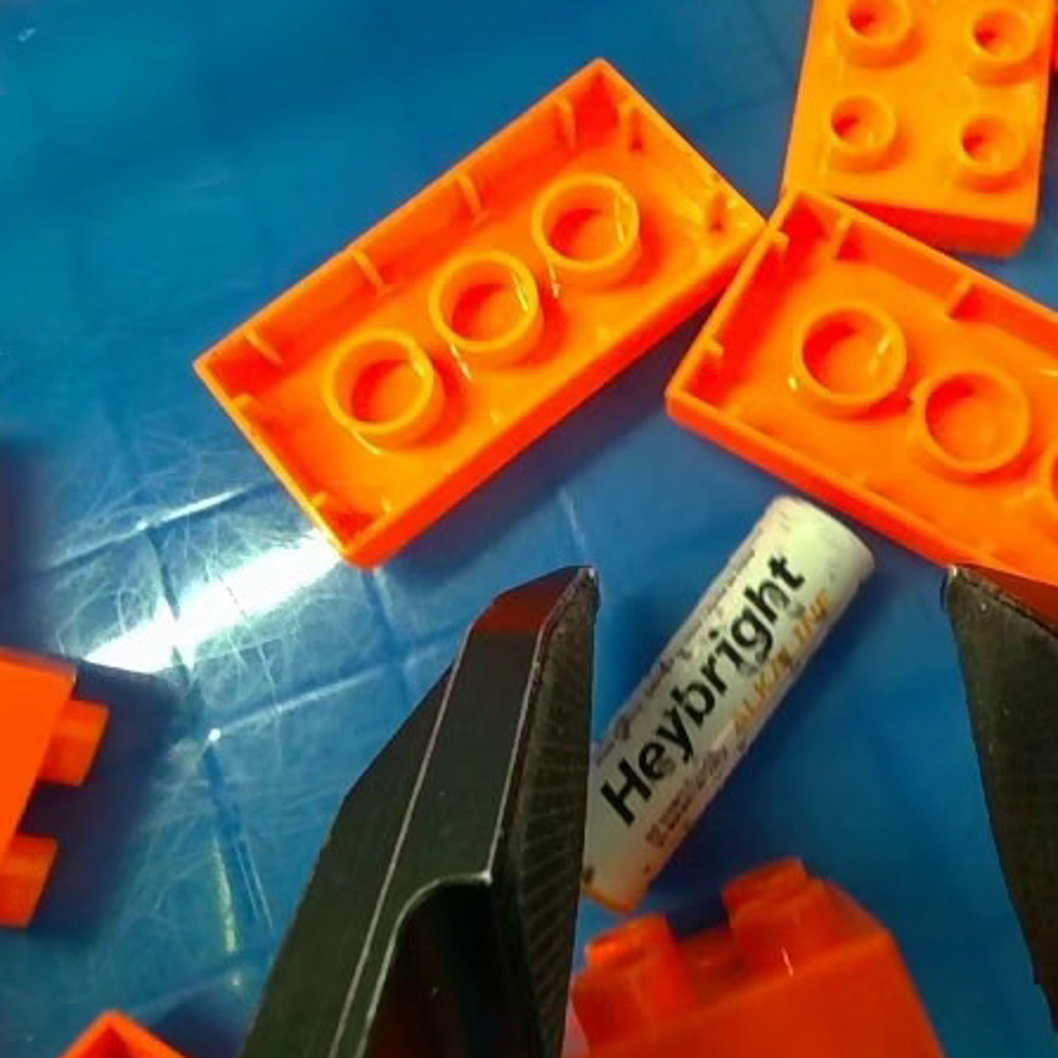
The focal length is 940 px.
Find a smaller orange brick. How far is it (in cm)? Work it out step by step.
Location: (746, 985)
Opposite edges: (585, 969), (907, 969)
Size in pixels = 907 - 585 = 322 px
Real size ≈ 3.2 cm
Distance = focal length · real size / size in pixels = 940 · 3.2 / 322 = 9.3 cm
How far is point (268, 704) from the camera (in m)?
0.12
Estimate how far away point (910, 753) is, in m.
0.11
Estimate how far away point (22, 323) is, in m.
0.13
